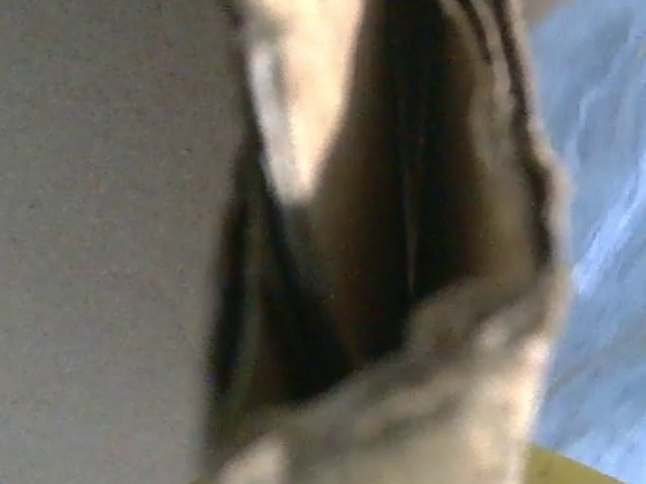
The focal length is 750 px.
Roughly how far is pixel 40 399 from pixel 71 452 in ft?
0.070

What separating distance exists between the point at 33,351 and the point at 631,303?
0.133 m

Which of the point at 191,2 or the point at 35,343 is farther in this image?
the point at 35,343

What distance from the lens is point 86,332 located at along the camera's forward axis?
0.559ft

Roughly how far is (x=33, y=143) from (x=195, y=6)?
0.043 metres

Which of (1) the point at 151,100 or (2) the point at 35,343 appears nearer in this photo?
(1) the point at 151,100

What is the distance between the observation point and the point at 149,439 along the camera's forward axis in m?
0.194

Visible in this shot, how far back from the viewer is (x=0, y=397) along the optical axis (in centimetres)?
18.8

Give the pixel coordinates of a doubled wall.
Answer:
(387, 191)

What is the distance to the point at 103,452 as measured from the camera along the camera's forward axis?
20.0cm

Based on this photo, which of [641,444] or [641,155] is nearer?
[641,155]

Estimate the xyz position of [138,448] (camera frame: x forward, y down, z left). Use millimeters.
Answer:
(197, 51, 46)

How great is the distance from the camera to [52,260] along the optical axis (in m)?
0.157

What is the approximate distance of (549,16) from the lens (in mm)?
119

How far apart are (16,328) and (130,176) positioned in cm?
5.4

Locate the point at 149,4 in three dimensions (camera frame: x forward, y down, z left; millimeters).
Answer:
(117, -37, 27)

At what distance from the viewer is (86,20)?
120 millimetres

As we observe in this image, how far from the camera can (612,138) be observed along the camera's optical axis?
132 millimetres
